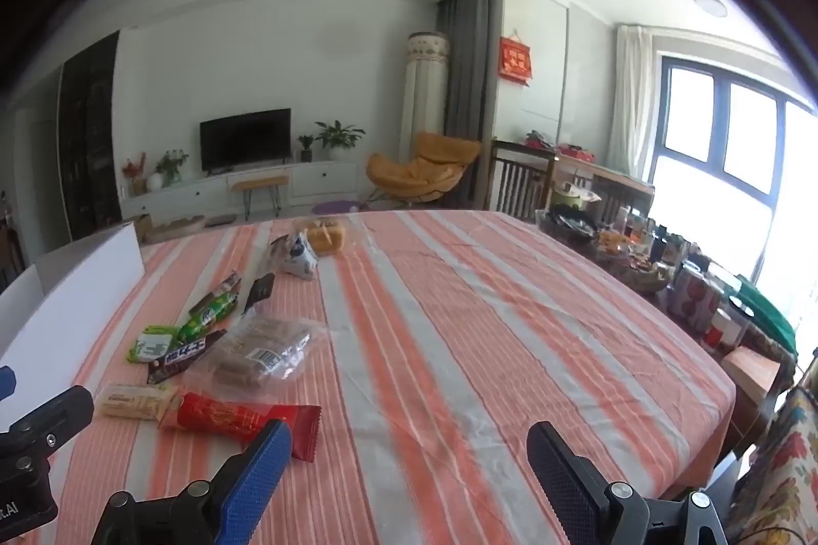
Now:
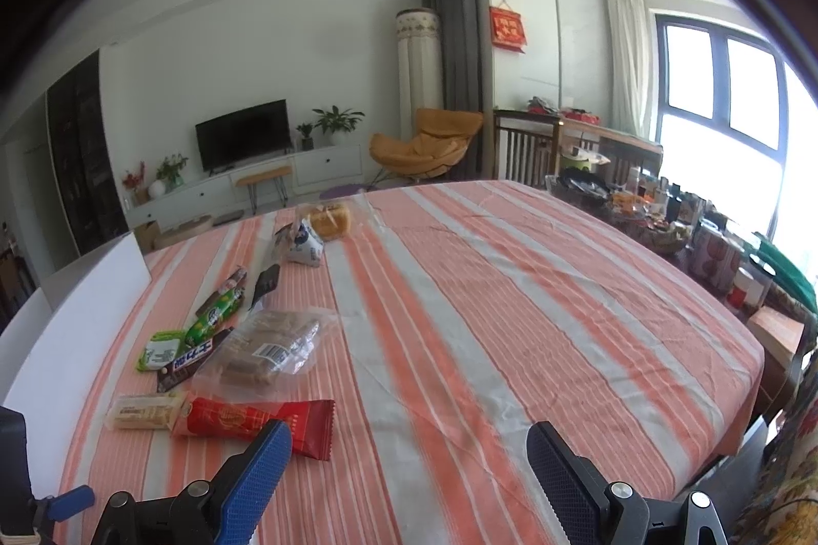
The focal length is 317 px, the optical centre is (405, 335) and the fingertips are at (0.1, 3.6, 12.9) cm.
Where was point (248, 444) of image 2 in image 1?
[245, 444]
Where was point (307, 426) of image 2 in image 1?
[294, 428]
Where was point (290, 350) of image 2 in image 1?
[282, 356]
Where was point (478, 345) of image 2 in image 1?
[458, 367]
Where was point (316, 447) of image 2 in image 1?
[301, 449]
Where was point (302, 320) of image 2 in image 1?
[293, 329]
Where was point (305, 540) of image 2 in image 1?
[286, 534]
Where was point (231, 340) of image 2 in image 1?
[225, 342]
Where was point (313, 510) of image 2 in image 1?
[296, 506]
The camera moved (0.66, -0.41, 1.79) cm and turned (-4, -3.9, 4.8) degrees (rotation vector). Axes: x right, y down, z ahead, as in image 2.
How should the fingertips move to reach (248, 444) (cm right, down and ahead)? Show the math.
Same point in image 1: (245, 444)
Lens distortion: too large to triangulate
Depth by eye ≈ 19.8 cm
Right of the camera ≈ -11.3 cm
Down from the camera ≈ 7.9 cm
From the fingertips = (right, down, depth) − fingertips = (-11.3, 7.9, 19.8) − (0.1, 3.6, 12.9) = (-11.4, 4.3, 6.9) cm
Between the fingers? no
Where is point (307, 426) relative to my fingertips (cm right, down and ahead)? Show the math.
Same point in image 1: (294, 428)
Lens distortion: too large to triangulate
Depth by eye ≈ 19.2 cm
Right of the camera ≈ -6.3 cm
Down from the camera ≈ 5.9 cm
From the fingertips = (right, down, depth) − fingertips = (-6.3, 5.9, 19.2) − (0.1, 3.6, 12.9) = (-6.4, 2.3, 6.3) cm
Between the fingers? no
